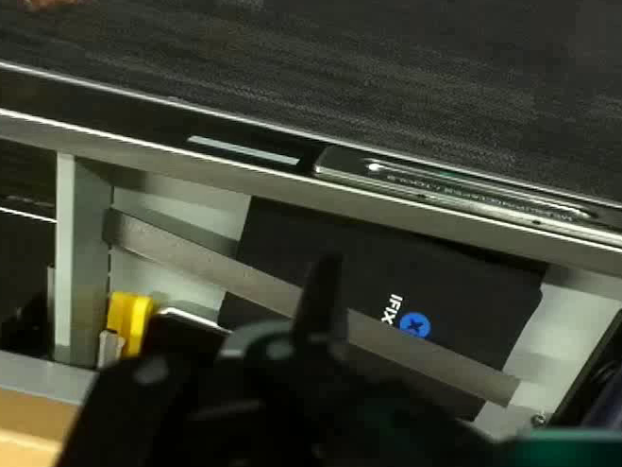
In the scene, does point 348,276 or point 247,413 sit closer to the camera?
point 247,413

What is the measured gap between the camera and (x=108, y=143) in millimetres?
446

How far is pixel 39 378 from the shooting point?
1.608 ft

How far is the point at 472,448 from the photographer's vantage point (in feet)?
0.27

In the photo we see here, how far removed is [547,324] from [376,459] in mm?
440

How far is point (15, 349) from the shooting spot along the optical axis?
0.54 m

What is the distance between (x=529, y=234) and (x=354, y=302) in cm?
14.3

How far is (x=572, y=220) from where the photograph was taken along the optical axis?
40.5 cm

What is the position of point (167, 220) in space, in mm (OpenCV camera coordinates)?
(-103, -9, 529)

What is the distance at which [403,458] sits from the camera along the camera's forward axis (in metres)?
0.08

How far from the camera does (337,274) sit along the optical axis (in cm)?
14.5

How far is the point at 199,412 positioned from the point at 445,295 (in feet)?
1.22

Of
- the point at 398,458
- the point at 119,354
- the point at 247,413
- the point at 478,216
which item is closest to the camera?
the point at 398,458

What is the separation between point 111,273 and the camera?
562 millimetres

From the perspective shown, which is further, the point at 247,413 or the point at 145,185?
the point at 145,185

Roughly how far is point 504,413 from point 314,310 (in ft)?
1.45

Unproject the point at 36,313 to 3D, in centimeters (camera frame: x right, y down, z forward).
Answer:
(-20.2, 6.0, 55.3)

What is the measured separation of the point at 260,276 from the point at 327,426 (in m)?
0.41

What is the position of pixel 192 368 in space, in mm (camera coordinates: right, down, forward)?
(-18, 21, 113)

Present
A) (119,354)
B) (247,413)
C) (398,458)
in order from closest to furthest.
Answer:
(398,458), (247,413), (119,354)

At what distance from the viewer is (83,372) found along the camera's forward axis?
50.5 cm

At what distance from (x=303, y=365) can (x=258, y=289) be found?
1.303ft

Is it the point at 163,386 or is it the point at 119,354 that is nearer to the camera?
the point at 163,386
